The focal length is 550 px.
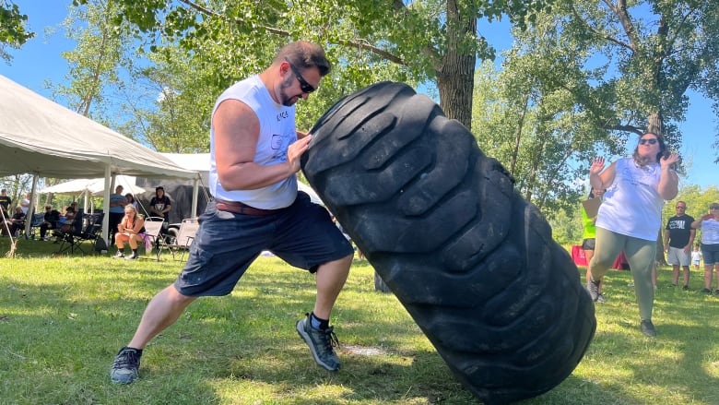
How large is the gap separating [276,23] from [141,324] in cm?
897

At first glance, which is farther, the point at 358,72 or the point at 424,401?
the point at 358,72

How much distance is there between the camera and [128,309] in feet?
17.2

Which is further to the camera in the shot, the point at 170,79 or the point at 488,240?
the point at 170,79

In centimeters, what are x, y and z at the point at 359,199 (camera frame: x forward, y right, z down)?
(233, 0, -1)

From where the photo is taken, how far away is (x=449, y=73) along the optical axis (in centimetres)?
869

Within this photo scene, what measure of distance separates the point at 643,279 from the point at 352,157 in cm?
376

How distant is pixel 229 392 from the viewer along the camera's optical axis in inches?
115

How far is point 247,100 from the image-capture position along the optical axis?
286cm

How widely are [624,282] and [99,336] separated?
999 centimetres

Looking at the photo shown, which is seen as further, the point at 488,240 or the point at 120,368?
the point at 120,368

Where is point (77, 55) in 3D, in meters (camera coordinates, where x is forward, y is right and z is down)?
(30.89, -15.91, -8.28)

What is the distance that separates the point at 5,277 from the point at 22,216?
15046 mm

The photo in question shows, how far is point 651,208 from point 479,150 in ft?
11.2

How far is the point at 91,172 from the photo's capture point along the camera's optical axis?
49.6ft

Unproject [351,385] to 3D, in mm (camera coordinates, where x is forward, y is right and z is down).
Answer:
(3139, -45, 1048)

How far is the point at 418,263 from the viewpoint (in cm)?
226

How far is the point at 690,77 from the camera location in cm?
1691

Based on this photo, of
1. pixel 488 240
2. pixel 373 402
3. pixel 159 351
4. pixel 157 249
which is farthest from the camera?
pixel 157 249

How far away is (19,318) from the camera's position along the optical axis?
4.57m

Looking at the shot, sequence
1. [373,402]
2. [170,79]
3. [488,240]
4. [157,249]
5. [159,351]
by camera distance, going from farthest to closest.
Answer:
[170,79] > [157,249] > [159,351] > [373,402] > [488,240]

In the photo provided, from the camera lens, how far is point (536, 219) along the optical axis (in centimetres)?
238

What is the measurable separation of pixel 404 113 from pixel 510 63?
66.2 ft
